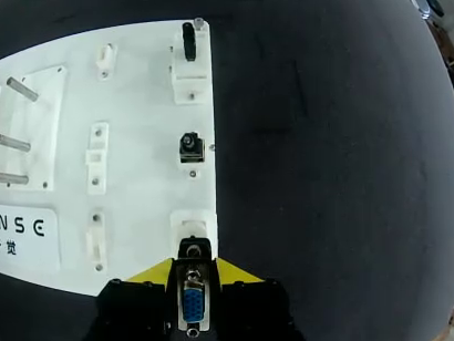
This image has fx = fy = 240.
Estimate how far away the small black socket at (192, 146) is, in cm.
16.8
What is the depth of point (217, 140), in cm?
18.9
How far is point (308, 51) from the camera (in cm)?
20.0
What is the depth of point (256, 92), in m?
0.194
